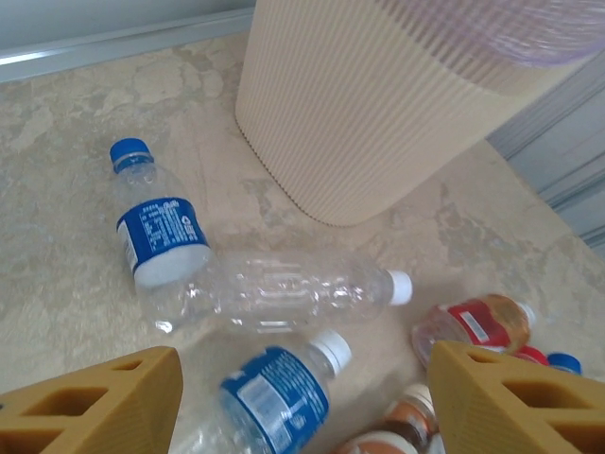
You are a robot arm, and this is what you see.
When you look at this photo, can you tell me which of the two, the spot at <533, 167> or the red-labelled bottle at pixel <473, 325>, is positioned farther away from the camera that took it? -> the spot at <533, 167>
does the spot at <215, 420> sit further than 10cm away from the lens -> yes
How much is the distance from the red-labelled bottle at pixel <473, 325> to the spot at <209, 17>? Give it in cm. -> 47.1cm
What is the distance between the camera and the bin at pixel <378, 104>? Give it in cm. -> 23.7cm
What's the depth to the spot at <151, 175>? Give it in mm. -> 272mm
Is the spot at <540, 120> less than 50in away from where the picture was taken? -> yes
